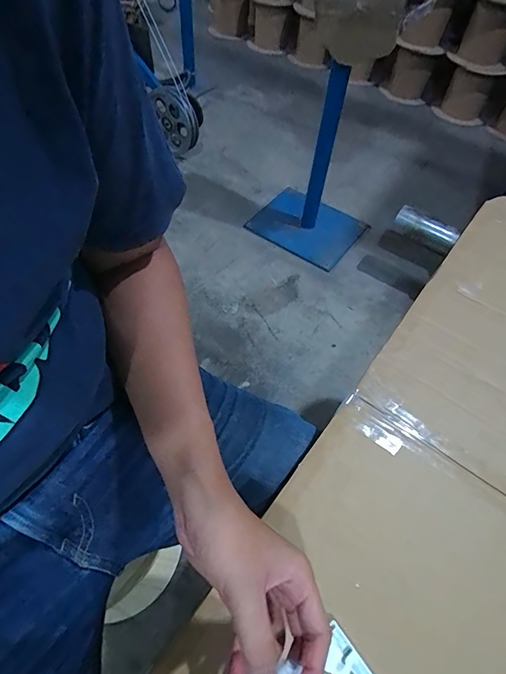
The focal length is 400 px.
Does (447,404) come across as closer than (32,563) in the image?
No

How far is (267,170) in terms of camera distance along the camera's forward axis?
80.00 inches

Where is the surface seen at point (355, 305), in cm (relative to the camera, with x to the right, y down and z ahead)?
(40.7, -12.4, 157.6)

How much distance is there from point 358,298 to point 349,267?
158mm

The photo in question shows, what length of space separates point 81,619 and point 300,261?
1481 millimetres

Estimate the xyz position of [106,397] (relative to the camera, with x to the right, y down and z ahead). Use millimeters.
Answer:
(-140, 57, 380)

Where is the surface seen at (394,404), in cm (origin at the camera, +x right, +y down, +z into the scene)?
(18.5, 8.8, 51.9)

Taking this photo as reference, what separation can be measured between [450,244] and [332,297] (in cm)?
46.0

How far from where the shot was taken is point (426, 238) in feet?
4.794

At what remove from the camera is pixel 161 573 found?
3.348 feet

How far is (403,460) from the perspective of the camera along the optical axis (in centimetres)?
47.9

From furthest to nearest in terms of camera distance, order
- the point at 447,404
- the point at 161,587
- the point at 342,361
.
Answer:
the point at 342,361 → the point at 161,587 → the point at 447,404

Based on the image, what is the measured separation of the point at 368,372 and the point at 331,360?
0.863 meters

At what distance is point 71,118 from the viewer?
213 millimetres

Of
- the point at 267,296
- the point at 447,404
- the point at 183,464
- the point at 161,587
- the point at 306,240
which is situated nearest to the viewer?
the point at 183,464

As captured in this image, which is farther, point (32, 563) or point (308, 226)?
point (308, 226)

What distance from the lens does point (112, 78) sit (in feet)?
0.798

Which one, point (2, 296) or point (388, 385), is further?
point (388, 385)

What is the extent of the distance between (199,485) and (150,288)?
7.27 inches

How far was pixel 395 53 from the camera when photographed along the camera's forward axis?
2.280 metres

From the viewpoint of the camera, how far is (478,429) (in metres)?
0.509

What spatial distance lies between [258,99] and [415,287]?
5.006 feet

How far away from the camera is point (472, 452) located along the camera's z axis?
0.490 metres
